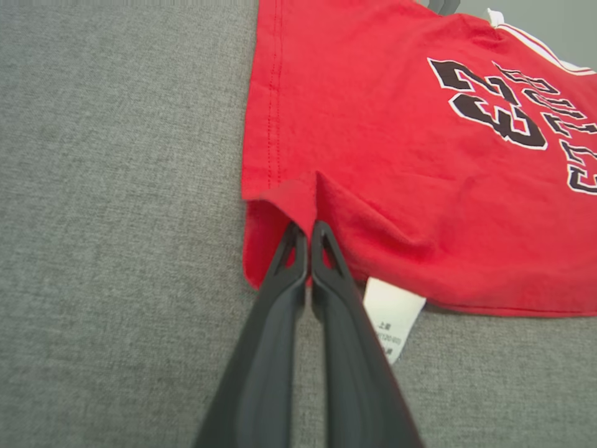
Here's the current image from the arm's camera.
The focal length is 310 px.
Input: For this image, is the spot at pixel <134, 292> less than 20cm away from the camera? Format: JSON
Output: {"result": true}
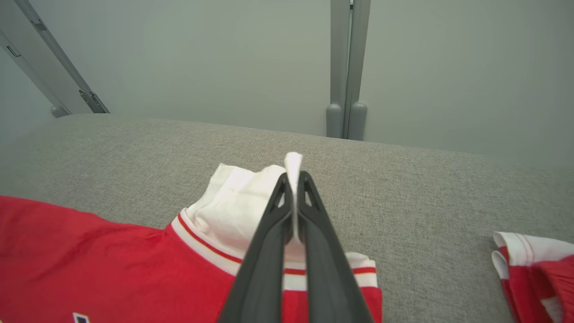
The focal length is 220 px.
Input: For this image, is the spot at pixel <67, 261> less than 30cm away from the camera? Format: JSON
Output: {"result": true}
